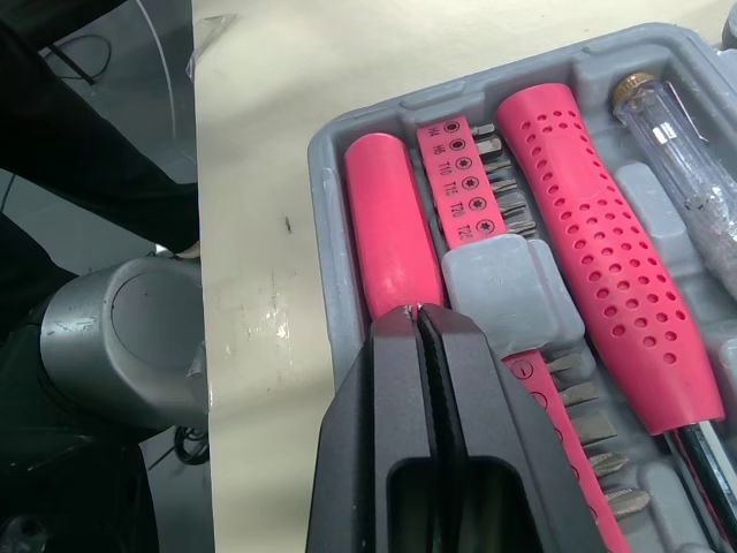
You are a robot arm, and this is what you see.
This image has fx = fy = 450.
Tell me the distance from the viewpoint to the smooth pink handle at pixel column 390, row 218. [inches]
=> 4.9
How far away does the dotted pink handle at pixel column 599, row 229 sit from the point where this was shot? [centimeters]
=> 11.3
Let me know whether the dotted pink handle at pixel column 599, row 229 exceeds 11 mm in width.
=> Yes
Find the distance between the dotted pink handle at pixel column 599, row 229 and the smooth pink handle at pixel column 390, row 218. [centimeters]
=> 5.3
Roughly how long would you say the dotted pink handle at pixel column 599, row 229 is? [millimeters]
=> 100
